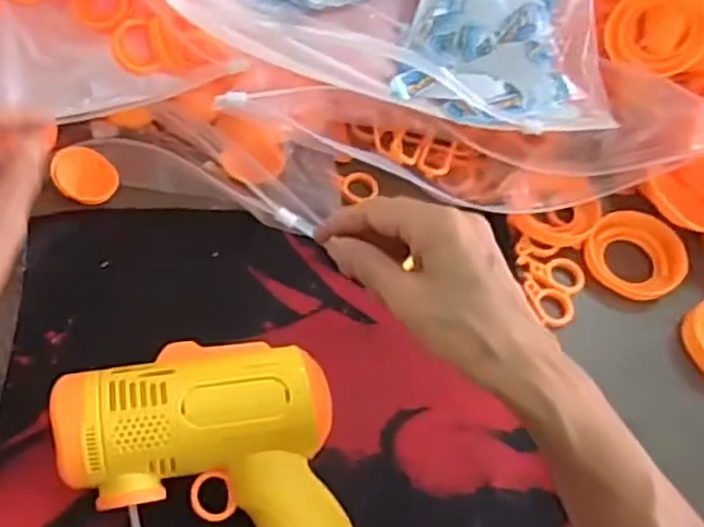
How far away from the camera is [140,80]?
0.432m

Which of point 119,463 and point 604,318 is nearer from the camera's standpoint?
point 119,463

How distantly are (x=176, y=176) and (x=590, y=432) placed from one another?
0.941 ft

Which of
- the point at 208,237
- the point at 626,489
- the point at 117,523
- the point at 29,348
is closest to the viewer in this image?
the point at 626,489

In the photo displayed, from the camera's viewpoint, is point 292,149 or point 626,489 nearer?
point 626,489

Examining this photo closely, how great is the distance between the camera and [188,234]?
454 mm

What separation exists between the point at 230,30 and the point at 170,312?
174mm

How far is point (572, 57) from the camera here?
48.6cm

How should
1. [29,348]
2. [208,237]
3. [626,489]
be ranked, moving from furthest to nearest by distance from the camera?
[208,237]
[29,348]
[626,489]

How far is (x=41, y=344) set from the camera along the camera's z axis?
39.9 centimetres

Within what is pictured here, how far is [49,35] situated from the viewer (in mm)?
433

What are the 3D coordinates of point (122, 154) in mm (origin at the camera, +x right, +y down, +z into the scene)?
(-156, -74, 461)

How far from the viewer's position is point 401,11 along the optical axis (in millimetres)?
472

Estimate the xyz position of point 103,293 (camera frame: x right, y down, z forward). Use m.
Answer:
(-0.156, 0.018, 0.425)

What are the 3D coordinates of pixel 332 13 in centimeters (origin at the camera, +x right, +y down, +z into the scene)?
(-1.6, -16.0, 45.8)

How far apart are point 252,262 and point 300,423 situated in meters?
0.130

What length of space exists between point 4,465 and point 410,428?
0.228m

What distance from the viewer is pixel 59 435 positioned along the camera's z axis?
0.328 metres

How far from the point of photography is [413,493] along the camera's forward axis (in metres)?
0.408

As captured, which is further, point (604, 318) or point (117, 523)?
point (604, 318)

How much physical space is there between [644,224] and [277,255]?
238 mm

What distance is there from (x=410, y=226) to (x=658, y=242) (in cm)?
21.8

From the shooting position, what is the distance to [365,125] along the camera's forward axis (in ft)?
1.672
